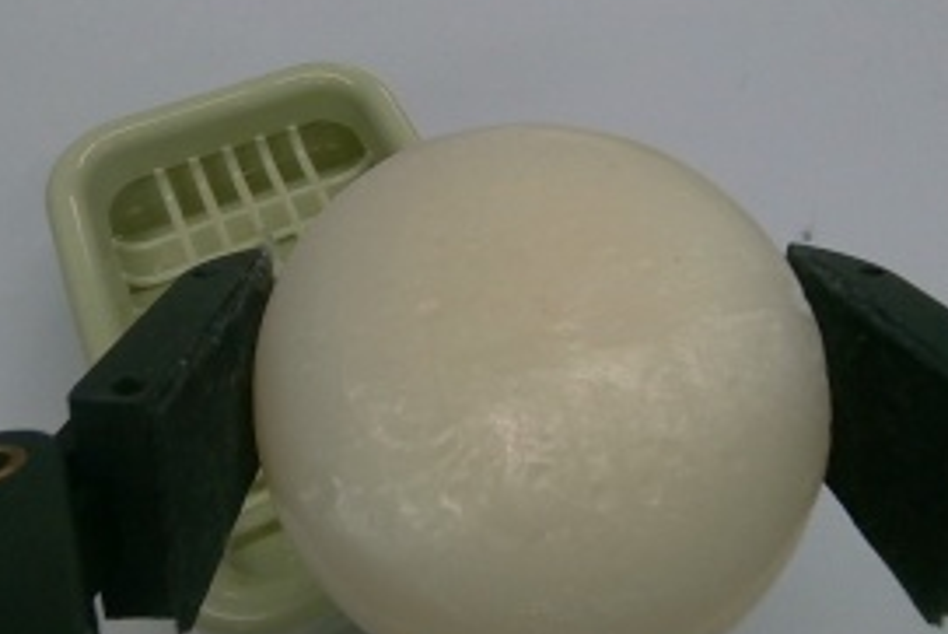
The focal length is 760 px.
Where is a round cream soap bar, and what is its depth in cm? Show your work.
Pixel: (543, 390)
Edge pixels: (257, 399), (827, 399)
Size in the image = 827 - 257 = 570 px
True size ≈ 5.9 cm
Depth = focal length × true size / size in the image = 760 × 5.9 / 570 = 7.9 cm
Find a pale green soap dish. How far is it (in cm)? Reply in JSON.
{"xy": [197, 180], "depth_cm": 19.0}
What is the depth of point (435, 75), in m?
0.24
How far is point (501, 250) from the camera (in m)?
0.08
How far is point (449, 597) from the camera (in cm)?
6.8
